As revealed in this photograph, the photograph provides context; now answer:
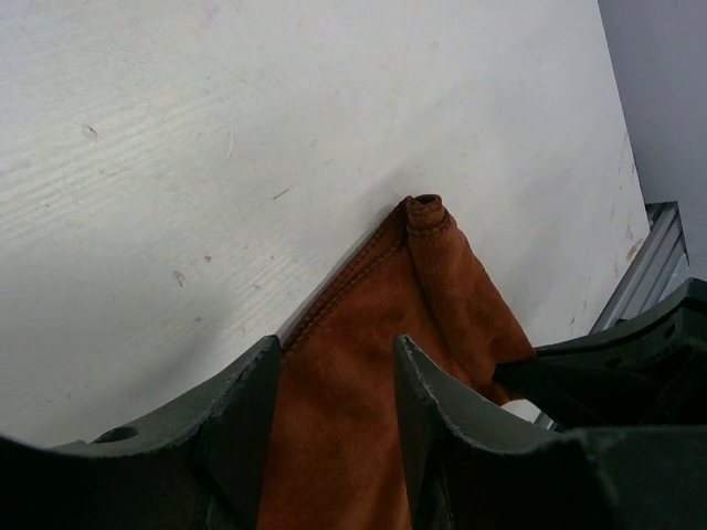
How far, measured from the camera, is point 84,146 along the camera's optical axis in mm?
162

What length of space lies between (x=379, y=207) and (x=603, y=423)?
174 mm

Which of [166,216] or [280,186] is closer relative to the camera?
[166,216]

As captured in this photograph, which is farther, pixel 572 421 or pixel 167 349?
pixel 572 421

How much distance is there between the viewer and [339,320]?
22.9 centimetres

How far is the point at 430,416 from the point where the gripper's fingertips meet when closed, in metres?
0.072

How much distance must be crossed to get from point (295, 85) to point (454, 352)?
0.184m

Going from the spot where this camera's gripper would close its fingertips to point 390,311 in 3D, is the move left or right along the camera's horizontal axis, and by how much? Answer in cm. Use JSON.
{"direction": "right", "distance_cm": 2.5}

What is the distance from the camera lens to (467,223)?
0.300 meters

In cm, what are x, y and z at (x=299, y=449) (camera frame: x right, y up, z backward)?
(-3.0, -9.0, -21.3)

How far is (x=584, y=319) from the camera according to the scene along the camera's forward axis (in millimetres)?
411

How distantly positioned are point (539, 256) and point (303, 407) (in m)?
0.241

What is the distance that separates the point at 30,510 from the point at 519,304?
0.342 metres

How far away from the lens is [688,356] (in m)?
0.186

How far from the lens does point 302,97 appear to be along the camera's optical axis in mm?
218

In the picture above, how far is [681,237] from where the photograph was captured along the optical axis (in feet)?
1.823

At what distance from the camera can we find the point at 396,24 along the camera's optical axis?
255 millimetres

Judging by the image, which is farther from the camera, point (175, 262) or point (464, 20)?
point (464, 20)

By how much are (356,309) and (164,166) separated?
0.385 ft

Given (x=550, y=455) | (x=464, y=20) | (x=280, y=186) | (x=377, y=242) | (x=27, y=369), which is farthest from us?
(x=464, y=20)

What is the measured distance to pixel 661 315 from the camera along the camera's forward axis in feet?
0.692

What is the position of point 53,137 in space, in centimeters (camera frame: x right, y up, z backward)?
(-11.3, 4.8, -15.6)

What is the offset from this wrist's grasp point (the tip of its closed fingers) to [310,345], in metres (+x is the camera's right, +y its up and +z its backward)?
(-0.017, -0.014, -0.071)

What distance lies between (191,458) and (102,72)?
0.163 metres

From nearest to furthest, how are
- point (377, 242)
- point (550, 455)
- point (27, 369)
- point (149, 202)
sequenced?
point (550, 455), point (27, 369), point (149, 202), point (377, 242)

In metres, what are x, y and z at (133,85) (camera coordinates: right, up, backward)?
(-0.091, 0.074, -0.171)

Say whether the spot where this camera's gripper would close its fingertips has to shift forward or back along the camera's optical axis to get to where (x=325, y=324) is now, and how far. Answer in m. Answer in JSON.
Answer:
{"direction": "forward", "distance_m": 0.076}
